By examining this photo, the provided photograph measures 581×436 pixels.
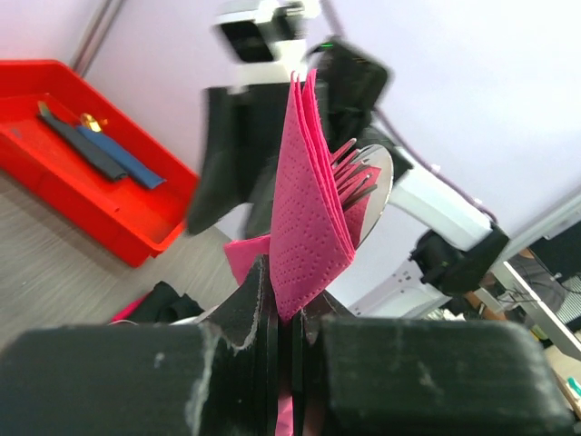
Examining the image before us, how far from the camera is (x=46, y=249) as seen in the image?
0.530 m

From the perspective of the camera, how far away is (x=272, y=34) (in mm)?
261

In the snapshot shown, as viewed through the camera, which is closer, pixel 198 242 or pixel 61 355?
pixel 61 355

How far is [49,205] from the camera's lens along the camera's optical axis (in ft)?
1.915

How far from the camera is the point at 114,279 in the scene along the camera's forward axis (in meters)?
0.578

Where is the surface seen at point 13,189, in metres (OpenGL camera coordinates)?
(-0.442, 0.048, -0.559)

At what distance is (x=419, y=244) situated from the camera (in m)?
0.561

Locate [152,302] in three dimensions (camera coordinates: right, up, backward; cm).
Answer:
(-21.4, -12.8, -54.6)

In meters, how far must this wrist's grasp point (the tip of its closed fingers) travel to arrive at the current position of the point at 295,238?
0.061

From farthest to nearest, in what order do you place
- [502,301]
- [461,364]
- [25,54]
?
[502,301] > [25,54] > [461,364]

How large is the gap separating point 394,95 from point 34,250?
710 mm

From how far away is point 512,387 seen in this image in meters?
0.030

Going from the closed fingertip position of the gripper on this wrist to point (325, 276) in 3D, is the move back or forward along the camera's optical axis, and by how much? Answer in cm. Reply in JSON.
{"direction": "back", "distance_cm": 6.4}

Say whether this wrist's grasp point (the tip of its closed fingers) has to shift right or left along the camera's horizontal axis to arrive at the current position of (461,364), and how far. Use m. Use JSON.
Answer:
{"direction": "right", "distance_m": 0.019}

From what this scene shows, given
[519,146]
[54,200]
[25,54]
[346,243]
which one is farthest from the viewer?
[519,146]

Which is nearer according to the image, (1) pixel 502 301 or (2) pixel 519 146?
(2) pixel 519 146

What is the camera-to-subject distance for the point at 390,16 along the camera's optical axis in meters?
0.695

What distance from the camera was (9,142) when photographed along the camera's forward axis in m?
0.527

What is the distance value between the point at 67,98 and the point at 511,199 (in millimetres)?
1017

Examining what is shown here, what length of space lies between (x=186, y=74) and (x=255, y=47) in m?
0.594

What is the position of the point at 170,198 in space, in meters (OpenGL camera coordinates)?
(-0.278, 0.049, -0.817)

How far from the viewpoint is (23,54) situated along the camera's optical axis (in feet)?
2.207

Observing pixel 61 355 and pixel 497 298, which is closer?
pixel 61 355

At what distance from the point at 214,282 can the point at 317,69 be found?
1.725ft

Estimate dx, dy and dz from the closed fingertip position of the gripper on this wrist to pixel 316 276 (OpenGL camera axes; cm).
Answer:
(0.9, 0.5, 6.3)

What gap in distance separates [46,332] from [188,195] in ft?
2.720

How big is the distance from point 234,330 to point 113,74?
913 millimetres
